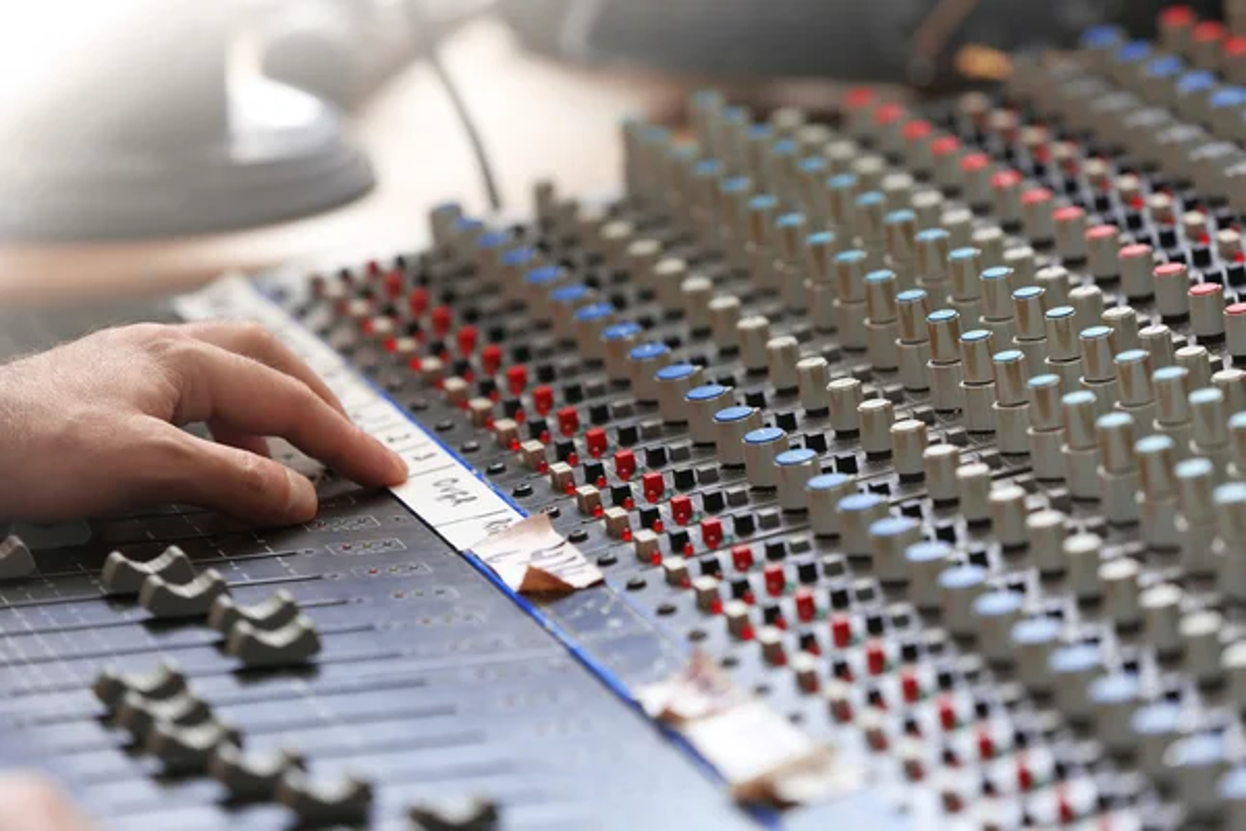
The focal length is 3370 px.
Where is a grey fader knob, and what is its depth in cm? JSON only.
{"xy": [252, 771], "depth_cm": 86.0}
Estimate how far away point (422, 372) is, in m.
1.129
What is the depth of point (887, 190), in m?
1.126
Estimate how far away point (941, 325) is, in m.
1.008
